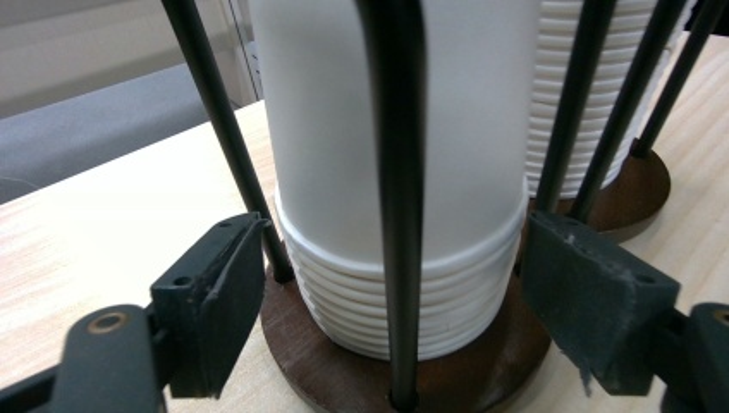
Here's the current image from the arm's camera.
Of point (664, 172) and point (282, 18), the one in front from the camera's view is point (282, 18).
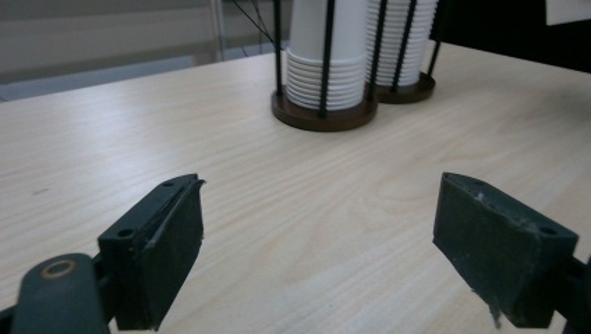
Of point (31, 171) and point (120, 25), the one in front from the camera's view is point (31, 171).
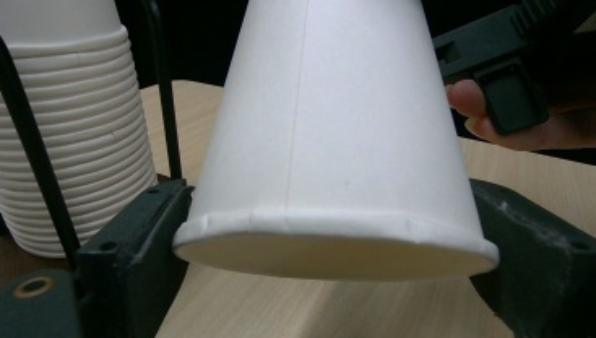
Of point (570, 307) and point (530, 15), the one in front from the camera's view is point (570, 307).
